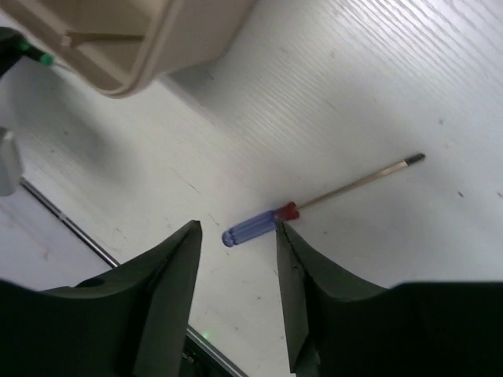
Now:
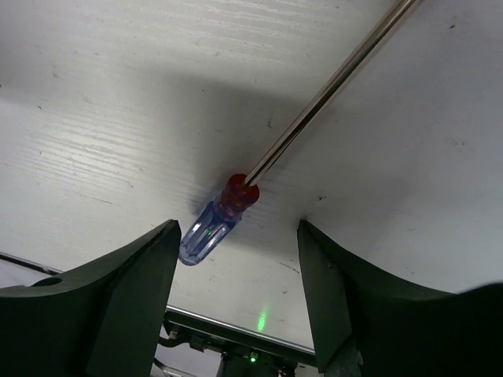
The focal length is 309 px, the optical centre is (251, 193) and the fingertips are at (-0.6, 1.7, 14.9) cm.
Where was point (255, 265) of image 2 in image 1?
[253, 267]
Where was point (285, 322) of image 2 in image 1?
[238, 331]
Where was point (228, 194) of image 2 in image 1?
[283, 209]
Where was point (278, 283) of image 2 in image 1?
[260, 288]
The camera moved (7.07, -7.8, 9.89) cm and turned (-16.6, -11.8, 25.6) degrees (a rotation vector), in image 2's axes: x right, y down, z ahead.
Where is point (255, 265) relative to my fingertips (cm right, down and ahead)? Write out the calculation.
In image 1: (253, 267)
Lens distortion: small
Corrected for the turn = (253, 267) rotated by (16.6, 11.8, -25.6) degrees = (328, 157)
Disparity in y = 157 - 265 = -108 px
Pixels from centre = 157 - 193 = -36 px
Depth = (focal length * move down - pixels from centre * move ahead) / disparity = (309 * (-7.8) - (-36) * 9.89) / (-108) = (-2410.2 - (-356.04)) / (-108) = -2054.16 / (-108) = 19.0 cm
Right of the camera = (x - centre x) * depth / focal length = (255 - 251) * 19.0 / 309 = 0.2 cm
Down from the camera = (y - centre y) * depth / focal length = (265 - 193) * 19.0 / 309 = 4.4 cm
Offset = (right, down, depth) - fingertips = (0.2, 4.4, 19.0) - (-0.6, 1.7, 14.9) = (0.8, 2.7, 4.1) cm
Between the fingers? no
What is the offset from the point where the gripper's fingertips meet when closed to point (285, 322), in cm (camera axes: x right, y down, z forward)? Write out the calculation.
In image 1: (238, 331)
Lens distortion: small
Corrected for the turn = (238, 331) rotated by (16.6, 11.8, -25.6) degrees = (338, 217)
Disparity in y = 217 - 322 = -105 px
Pixels from centre = 217 - 193 = 24 px
Depth = (focal length * move down - pixels from centre * move ahead) / disparity = (309 * (-7.8) - 24 * 9.89) / (-105) = (-2410.2 - 237.36) / (-105) = -2647.56 / (-105) = 25.2 cm
Right of the camera = (x - centre x) * depth / focal length = (285 - 251) * 25.2 / 309 = 2.8 cm
Down from the camera = (y - centre y) * depth / focal length = (322 - 193) * 25.2 / 309 = 10.5 cm
Offset = (right, down, depth) - fingertips = (2.8, 10.5, 25.2) - (-0.6, 1.7, 14.9) = (3.4, 8.8, 10.3) cm
Between the fingers? no
